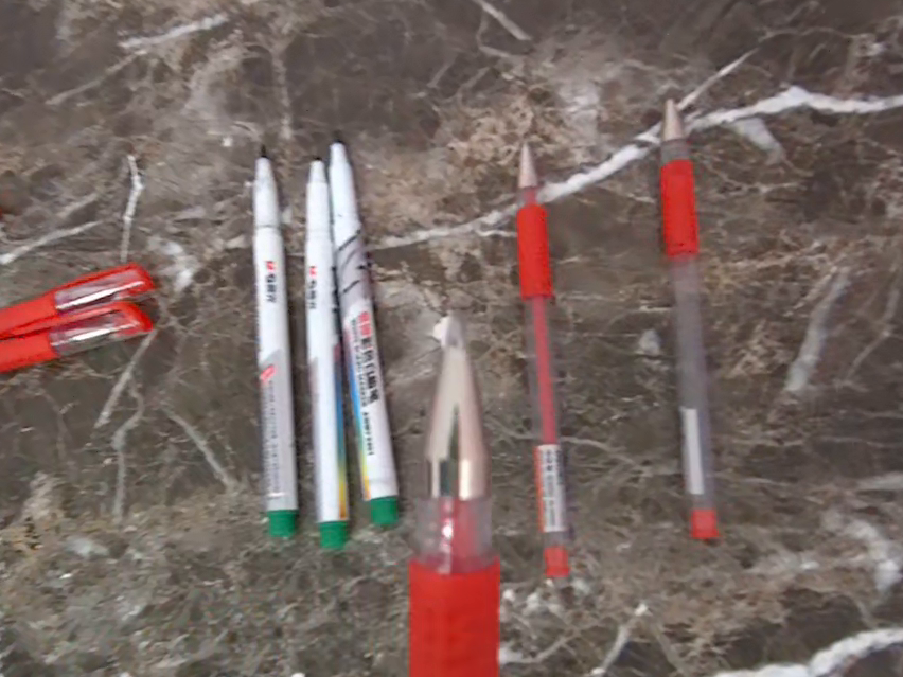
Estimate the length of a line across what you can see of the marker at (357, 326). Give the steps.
Actual size ≈ 13.0 cm
Endpoints: (332, 144), (385, 526)
Size in the image = √((385 - 332)² + (526 - 144)²) = 386 px
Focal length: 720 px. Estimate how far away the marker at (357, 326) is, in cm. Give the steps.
Distance = focal length · actual size / size in the image = 720 · 13.0 / 386 = 24.2 cm
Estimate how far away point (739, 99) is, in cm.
24.2
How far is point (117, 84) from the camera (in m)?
0.290
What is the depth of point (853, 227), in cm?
22.7
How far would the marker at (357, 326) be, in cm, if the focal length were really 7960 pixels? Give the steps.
Distance = focal length · actual size / size in the image = 7960 · 13.0 / 386 = 268.1 cm
